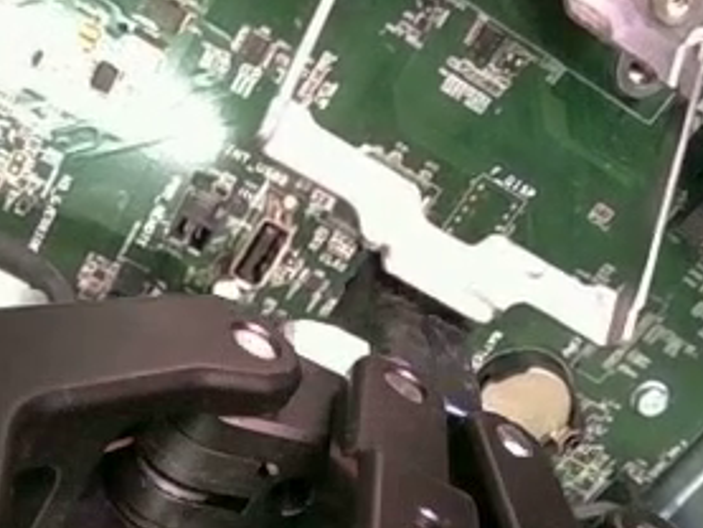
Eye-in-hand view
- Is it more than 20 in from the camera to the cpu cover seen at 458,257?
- No.
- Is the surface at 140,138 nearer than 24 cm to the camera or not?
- Yes.
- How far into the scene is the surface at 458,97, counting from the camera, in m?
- 0.186 m.
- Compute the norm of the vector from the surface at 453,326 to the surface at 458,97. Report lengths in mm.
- 47 mm.
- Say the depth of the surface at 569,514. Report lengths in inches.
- 4.6 in.
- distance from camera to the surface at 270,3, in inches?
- 7.0 in.
